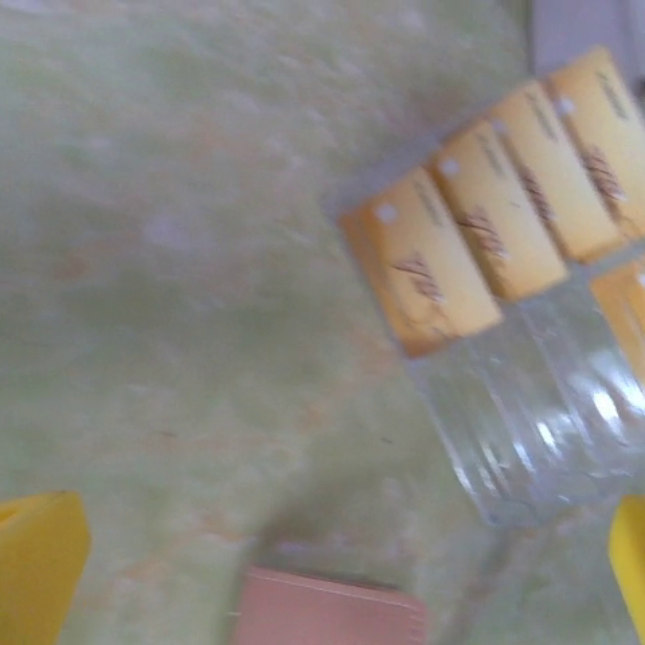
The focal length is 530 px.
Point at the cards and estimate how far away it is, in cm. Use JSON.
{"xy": [516, 202], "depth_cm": 25.5}
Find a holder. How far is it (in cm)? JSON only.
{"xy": [331, 614], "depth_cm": 20.9}
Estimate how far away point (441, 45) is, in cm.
37.6
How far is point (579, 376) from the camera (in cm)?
27.5
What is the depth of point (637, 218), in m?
0.255
